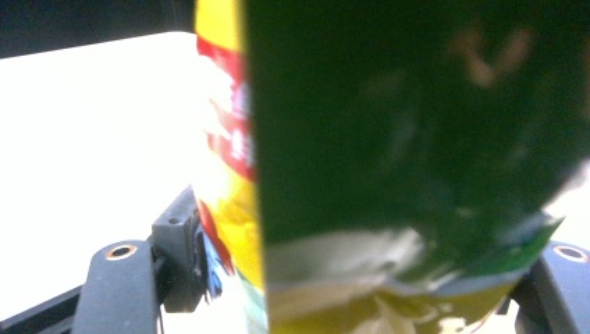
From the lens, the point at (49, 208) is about 19.5 centimeters away.
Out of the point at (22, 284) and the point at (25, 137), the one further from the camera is the point at (25, 137).
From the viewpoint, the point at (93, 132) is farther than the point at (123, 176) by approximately 5.3 centimeters.
